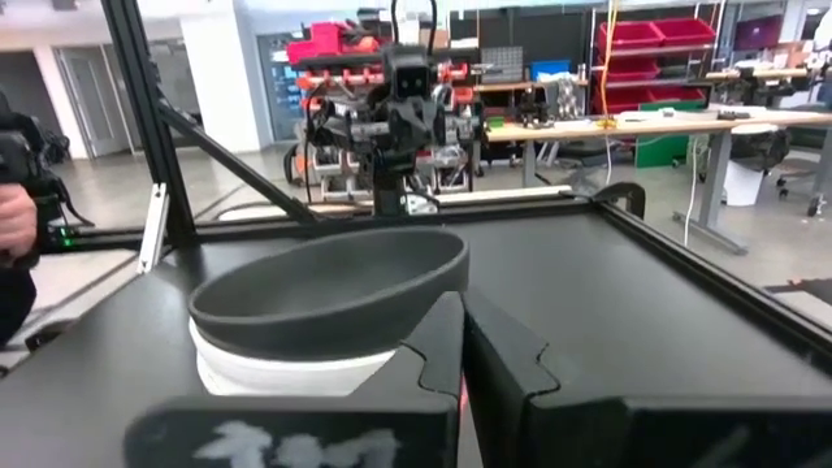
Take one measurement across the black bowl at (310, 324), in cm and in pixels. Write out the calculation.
Real size: about 12.0 cm
Opposite edges: (196, 321), (467, 275)
Size in pixels = sqrt((467 - 196)^2 + (321 - 275)^2) = 275 px
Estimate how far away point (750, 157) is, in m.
2.662
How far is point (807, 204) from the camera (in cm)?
284.1
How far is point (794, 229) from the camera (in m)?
2.487
